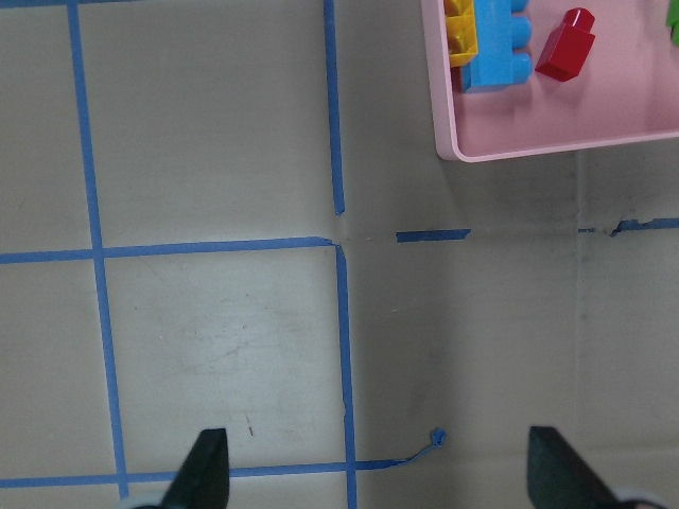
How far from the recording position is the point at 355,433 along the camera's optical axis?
0.513m

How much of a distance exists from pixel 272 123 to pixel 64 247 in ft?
0.785

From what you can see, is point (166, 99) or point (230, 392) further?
point (230, 392)

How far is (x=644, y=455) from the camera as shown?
0.520m

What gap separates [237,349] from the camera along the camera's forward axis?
0.500m

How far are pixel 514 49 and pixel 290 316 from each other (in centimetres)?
33.7

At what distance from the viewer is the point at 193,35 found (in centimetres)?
46.3

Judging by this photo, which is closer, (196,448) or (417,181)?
(196,448)

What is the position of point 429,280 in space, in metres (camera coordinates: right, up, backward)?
(0.087, -0.024, -0.495)

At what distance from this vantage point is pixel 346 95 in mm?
472

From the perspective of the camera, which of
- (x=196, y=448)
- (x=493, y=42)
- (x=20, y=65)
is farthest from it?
(x=20, y=65)

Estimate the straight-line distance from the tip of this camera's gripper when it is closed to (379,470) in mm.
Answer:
396

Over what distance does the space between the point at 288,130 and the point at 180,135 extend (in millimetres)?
103

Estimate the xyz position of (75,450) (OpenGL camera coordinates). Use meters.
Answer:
(-0.277, -0.202, -0.510)

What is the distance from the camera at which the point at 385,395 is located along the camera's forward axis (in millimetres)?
508

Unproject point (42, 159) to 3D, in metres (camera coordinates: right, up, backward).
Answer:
(-0.290, 0.094, -0.475)

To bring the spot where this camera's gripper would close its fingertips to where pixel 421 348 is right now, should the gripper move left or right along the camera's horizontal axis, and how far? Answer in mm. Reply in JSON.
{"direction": "right", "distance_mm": 69}

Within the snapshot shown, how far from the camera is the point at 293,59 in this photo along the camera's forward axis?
18.40 inches

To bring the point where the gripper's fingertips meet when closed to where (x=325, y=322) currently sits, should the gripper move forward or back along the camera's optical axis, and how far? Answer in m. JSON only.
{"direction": "forward", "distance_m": 0.338}

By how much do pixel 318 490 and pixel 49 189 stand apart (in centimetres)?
40.9

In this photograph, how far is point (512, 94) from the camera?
47.2cm

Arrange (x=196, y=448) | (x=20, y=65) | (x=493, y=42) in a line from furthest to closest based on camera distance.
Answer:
(x=20, y=65), (x=493, y=42), (x=196, y=448)

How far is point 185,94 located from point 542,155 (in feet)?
1.151

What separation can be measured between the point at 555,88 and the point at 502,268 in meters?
0.181

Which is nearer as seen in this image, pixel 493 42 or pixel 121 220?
pixel 493 42

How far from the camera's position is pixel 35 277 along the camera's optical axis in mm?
488

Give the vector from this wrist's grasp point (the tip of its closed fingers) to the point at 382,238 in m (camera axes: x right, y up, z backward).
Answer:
(0.027, 0.076, -0.329)
